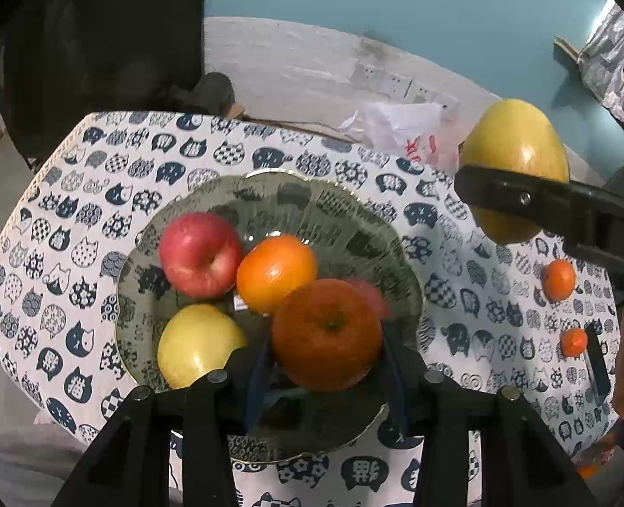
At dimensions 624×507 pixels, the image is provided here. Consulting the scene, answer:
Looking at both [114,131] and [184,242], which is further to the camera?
[114,131]

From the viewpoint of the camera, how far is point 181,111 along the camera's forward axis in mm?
630

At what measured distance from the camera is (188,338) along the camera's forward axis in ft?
0.498

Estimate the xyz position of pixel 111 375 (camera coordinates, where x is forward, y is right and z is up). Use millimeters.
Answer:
(167, -177, -105)

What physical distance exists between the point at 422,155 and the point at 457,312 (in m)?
0.604

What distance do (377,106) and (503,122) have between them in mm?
647

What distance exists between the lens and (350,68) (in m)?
0.655

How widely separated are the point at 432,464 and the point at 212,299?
215mm

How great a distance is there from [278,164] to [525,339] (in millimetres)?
393

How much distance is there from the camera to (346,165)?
0.314 metres

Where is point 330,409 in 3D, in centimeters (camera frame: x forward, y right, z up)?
(19.1, 1.4, -12.6)

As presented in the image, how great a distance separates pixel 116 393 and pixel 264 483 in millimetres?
142

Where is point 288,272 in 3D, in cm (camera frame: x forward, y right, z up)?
(18.8, -1.7, -1.4)

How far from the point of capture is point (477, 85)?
0.575 metres

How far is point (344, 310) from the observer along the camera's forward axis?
3.74 inches

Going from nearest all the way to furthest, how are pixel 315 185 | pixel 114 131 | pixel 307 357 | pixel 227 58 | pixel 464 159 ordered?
1. pixel 307 357
2. pixel 464 159
3. pixel 315 185
4. pixel 114 131
5. pixel 227 58

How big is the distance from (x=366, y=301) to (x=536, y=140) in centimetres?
11.0

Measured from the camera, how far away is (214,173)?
30.1 centimetres

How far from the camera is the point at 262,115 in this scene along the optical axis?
2.798 feet

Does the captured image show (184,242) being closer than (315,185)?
Yes

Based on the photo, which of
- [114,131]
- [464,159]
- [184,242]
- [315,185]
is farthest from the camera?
[114,131]

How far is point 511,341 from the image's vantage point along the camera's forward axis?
25.0cm
